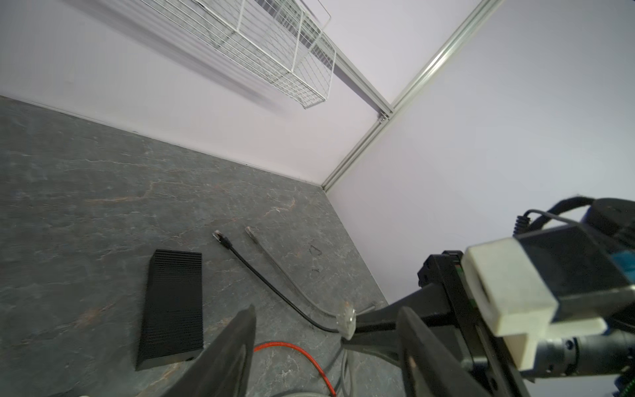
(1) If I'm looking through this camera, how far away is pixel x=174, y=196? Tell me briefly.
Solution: Roughly 17.5 inches from the viewpoint.
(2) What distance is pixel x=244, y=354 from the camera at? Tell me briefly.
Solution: Around 3.4 inches.
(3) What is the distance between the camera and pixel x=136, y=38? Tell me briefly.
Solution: Roughly 16.1 inches.
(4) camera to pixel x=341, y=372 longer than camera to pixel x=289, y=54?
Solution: no
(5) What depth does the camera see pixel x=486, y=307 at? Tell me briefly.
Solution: Estimated at 4.0 inches.
